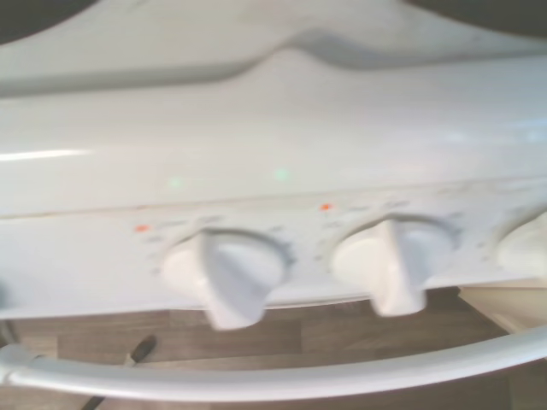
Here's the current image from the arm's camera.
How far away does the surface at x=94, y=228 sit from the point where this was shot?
0.190 metres
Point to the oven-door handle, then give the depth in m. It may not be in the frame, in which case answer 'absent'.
x=282, y=376, 0.292 metres
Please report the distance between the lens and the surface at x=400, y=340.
1.028 metres
